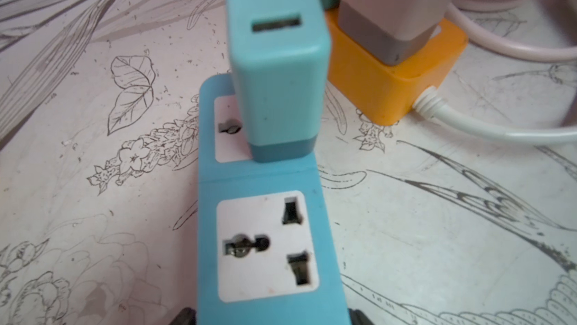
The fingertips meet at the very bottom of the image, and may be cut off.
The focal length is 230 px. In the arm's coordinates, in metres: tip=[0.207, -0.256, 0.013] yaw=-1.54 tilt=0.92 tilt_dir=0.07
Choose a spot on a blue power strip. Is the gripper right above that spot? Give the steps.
Blue power strip: at (268, 245)
Where the gripper would land: (273, 321)
Error right in the picture ≈ 0.000 m
Error up in the picture ≈ 0.021 m
Picture right, in the arm's axes = (cos(yaw), sin(yaw)) = (cos(-1.54), sin(-1.54)) = (0.031, -1.000)
Picture up, in the arm's axes = (-sin(yaw), cos(yaw)) = (1.000, 0.031)
Move = error right × picture right + error up × picture up = 0.000 × (0.031, -1.000) + 0.021 × (1.000, 0.031) = (0.021, 0.001) m
New position = tip + move = (0.207, -0.256) + (0.021, 0.001) = (0.228, -0.255) m
Length of the move = √(0.021² + 0.001²) = 0.021 m
Lined up (within 0.02 m)? 0.021 ≥ 0.02, so no
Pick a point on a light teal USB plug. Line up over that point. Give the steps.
Light teal USB plug: at (278, 94)
Where the gripper would land: (273, 321)
Error right in the picture ≈ 0.005 m
Error up in the picture ≈ 0.051 m
Picture right, in the arm's axes = (cos(yaw), sin(yaw)) = (cos(-1.54), sin(-1.54)) = (0.031, -1.000)
Picture up, in the arm's axes = (-sin(yaw), cos(yaw)) = (1.000, 0.031)
Move = error right × picture right + error up × picture up = 0.005 × (0.031, -1.000) + 0.051 × (1.000, 0.031) = (0.051, -0.003) m
New position = tip + move = (0.207, -0.256) + (0.051, -0.003) = (0.258, -0.259) m
Length of the move = √(0.051² + (-0.003)²) = 0.051 m
Lined up already (within 0.02 m)? 0.051 ≥ 0.02, so no
